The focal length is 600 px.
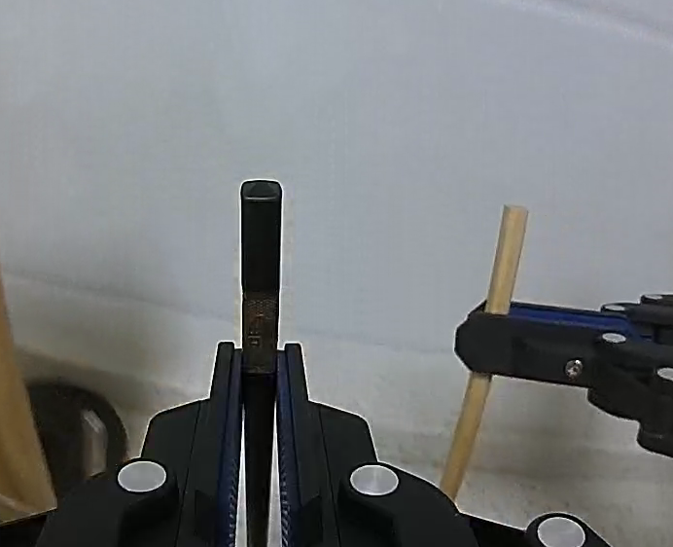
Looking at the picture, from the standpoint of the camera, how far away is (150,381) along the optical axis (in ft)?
1.80

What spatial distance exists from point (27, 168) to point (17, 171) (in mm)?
11

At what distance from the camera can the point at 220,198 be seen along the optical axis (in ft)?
1.46

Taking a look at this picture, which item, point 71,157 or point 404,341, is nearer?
point 71,157

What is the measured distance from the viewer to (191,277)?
19.28 inches

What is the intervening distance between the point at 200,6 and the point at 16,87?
0.17 m

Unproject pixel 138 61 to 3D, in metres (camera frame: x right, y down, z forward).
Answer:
(-0.137, -0.149, 0.387)

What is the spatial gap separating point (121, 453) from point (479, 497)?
0.34m

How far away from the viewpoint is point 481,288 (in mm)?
474

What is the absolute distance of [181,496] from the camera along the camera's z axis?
80 mm

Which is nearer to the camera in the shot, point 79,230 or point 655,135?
point 655,135

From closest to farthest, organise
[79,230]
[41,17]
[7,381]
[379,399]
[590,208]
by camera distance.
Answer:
[7,381], [41,17], [590,208], [79,230], [379,399]

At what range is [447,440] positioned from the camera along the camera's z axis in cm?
55.4

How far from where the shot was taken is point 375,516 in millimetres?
78

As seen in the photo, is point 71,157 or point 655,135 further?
point 71,157

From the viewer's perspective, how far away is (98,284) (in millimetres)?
503

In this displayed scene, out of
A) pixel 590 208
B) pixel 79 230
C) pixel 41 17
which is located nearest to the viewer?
pixel 41 17

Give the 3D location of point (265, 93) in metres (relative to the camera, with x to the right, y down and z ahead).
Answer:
(-0.047, -0.123, 0.397)

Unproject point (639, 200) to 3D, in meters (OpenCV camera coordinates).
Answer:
(0.236, -0.051, 0.420)

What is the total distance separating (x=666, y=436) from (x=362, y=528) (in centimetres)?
8.8

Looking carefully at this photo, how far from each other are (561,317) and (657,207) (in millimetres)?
312

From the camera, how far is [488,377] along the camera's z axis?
18.7cm

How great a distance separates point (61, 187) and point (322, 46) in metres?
0.24
